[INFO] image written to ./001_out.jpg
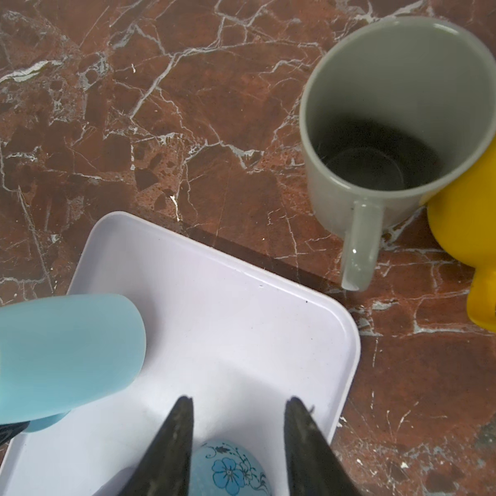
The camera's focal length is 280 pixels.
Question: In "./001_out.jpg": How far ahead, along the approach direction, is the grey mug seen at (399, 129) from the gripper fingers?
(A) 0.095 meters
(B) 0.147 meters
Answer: B

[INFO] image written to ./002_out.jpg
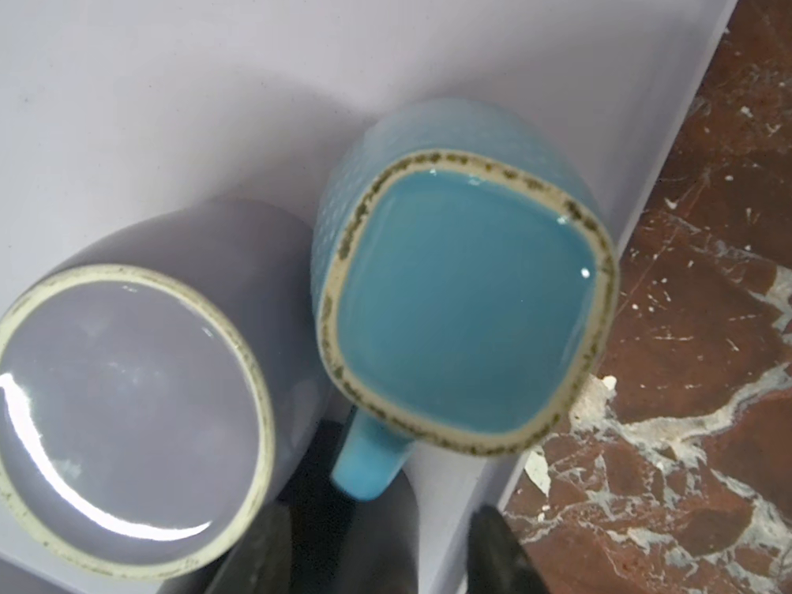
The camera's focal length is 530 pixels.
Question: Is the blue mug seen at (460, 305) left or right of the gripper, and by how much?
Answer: right 0.017 meters

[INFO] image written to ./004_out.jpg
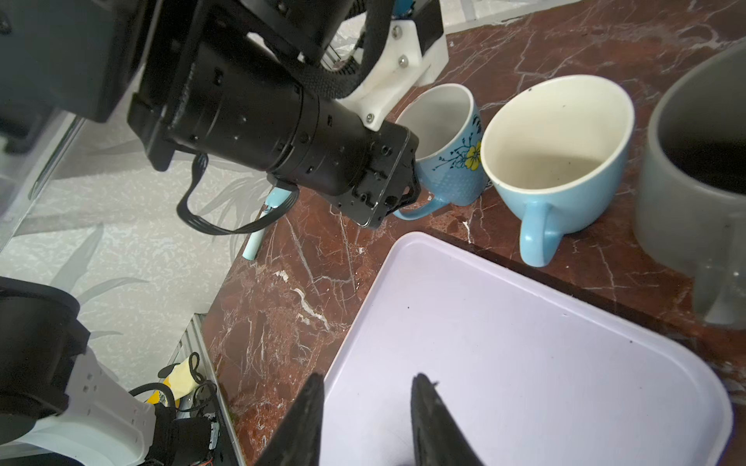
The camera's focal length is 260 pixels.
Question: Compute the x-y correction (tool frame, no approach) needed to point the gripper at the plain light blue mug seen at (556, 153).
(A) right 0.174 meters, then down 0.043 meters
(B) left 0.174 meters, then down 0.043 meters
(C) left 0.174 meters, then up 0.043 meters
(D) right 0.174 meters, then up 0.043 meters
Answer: D

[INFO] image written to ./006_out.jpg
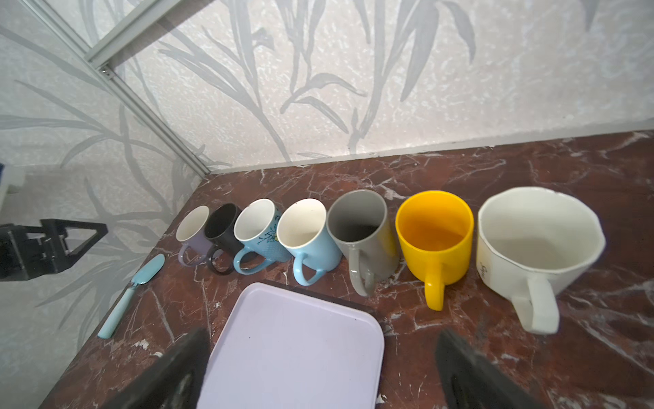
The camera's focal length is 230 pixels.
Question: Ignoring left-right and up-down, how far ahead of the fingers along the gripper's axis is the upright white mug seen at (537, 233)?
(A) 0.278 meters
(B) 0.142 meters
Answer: B

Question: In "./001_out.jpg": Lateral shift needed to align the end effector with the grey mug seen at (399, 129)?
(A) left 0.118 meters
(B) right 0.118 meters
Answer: B

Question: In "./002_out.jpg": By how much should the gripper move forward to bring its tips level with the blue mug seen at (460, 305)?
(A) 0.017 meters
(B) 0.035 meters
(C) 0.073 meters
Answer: A

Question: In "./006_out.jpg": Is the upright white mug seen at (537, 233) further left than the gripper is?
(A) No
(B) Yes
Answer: A

